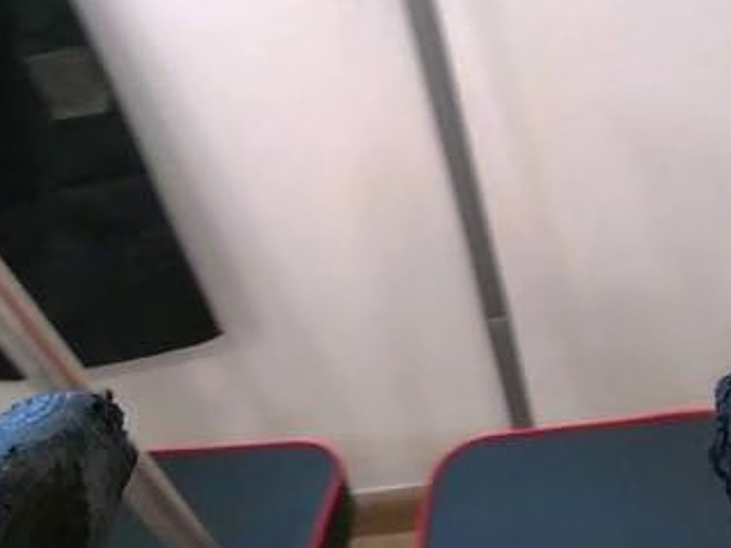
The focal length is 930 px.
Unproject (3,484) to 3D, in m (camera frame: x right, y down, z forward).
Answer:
(-0.030, 0.017, 0.075)

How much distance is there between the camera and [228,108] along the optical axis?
31.74 inches

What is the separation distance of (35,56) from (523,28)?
39.0cm

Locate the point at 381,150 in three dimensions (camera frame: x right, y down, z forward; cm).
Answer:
(1.3, -10.6, 81.1)

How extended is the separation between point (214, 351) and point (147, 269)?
142 mm

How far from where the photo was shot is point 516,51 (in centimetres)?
73.9

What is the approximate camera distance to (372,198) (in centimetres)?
83.9

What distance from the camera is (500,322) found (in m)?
0.739

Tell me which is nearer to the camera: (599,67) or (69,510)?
(69,510)

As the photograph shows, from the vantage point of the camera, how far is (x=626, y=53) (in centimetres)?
73.2

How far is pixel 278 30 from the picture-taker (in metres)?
0.758

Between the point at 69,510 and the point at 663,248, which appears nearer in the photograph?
the point at 69,510

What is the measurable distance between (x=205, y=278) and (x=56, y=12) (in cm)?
29.0

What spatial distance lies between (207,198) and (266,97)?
12.0cm

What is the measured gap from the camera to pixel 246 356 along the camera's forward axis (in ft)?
3.180

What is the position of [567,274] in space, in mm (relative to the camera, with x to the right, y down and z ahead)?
(183, 0, 861)

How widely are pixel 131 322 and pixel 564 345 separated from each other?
42.0cm

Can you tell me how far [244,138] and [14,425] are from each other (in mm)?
747

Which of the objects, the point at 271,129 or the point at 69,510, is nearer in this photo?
the point at 69,510

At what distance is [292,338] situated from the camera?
94.7cm

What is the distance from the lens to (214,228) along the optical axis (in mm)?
878
